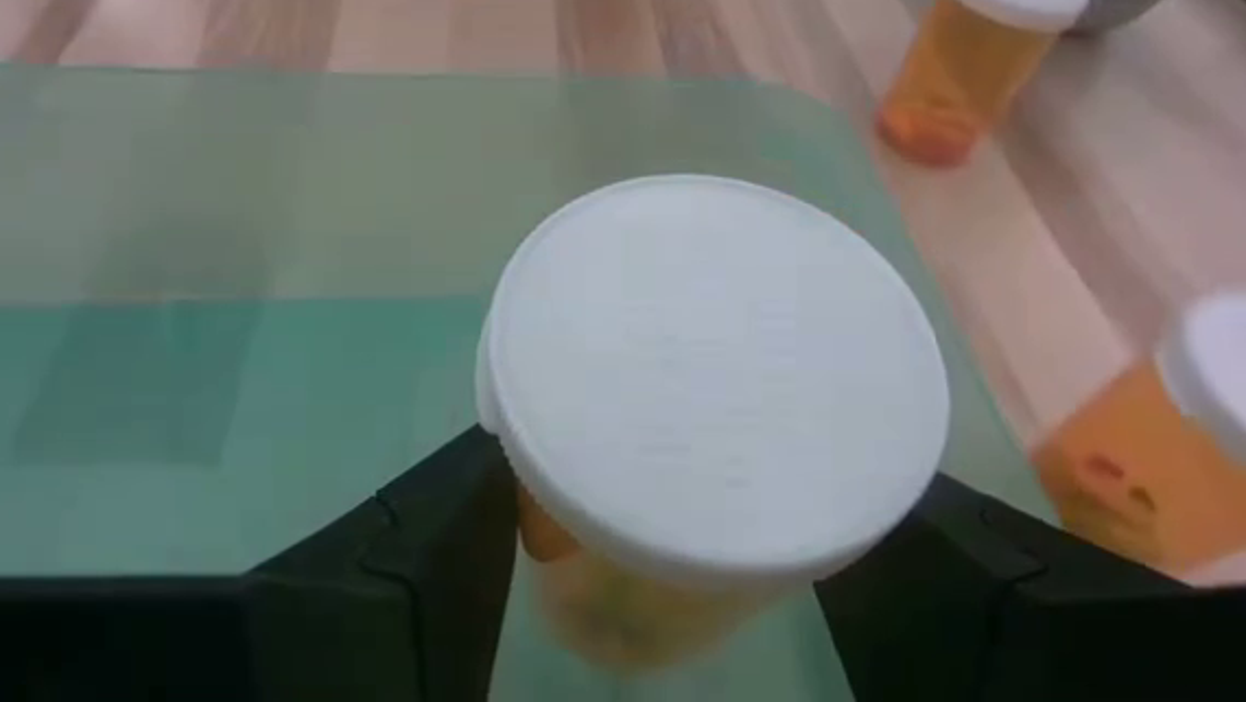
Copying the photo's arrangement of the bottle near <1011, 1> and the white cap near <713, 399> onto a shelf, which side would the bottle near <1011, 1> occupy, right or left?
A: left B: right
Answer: B
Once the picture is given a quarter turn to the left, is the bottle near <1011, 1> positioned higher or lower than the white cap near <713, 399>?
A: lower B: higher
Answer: B
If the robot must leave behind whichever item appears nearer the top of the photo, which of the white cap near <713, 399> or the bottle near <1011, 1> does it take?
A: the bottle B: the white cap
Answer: B
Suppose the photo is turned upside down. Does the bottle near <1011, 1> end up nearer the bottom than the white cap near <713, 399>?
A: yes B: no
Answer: A
